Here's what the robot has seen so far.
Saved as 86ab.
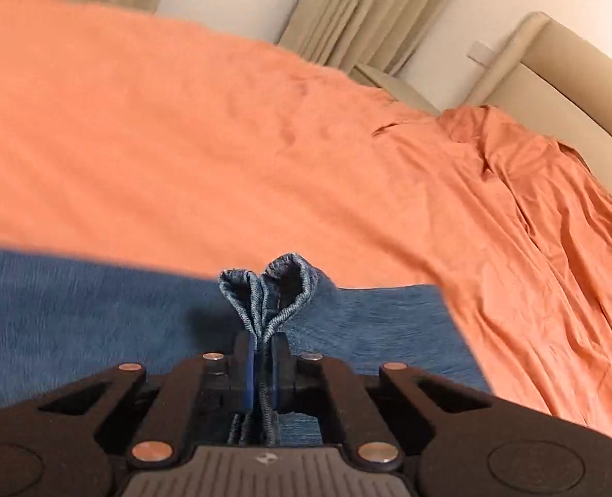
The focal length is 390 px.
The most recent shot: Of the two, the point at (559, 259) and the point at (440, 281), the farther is the point at (559, 259).
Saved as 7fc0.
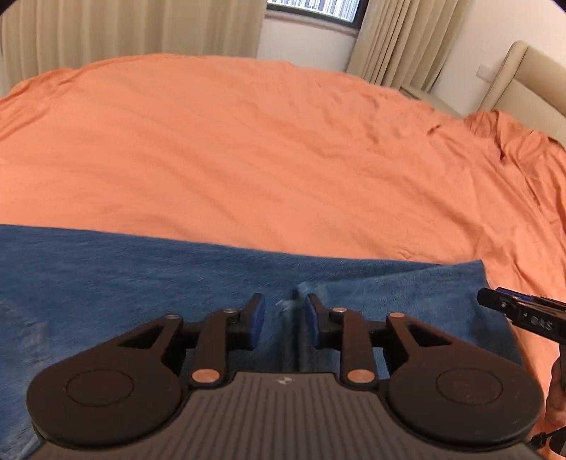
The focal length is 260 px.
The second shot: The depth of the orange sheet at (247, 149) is 0.29 m.
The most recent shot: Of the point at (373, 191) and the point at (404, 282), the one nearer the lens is the point at (404, 282).
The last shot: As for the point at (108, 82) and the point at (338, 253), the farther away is the point at (108, 82).
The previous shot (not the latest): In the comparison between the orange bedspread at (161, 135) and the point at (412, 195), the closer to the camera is the orange bedspread at (161, 135).
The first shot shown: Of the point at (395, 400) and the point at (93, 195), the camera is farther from the point at (93, 195).
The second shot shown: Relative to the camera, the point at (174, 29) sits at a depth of 0.74 m.
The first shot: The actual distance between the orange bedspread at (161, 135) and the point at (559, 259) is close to 0.75 m.
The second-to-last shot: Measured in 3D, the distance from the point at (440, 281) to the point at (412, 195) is 0.17 m.
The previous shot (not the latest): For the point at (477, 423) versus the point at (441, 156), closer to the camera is the point at (477, 423).
